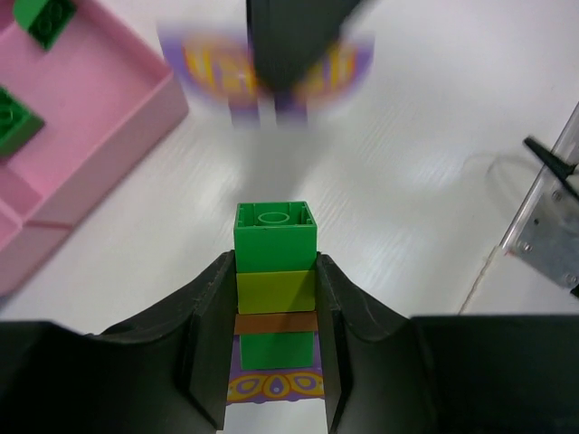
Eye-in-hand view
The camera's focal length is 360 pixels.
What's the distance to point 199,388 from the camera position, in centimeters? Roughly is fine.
About 8 cm.
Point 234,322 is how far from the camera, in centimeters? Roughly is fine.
About 13 cm.
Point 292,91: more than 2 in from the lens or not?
Yes.
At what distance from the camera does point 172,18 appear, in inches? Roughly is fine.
About 13 in.
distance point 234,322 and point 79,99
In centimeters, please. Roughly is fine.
About 28 cm.
